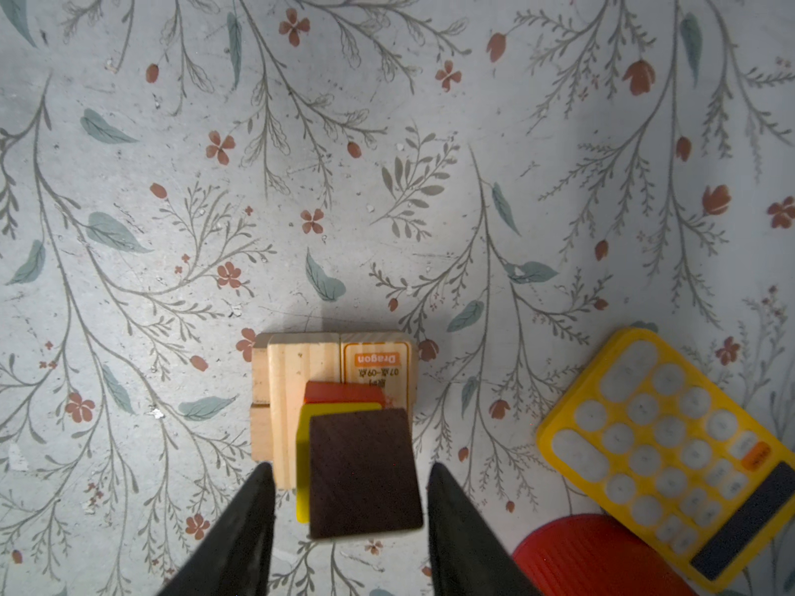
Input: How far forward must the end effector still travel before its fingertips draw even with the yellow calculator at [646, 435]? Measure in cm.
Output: ~6.5 centimetres
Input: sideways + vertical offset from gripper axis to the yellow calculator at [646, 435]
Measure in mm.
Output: right by 161 millimetres / down by 60 millimetres
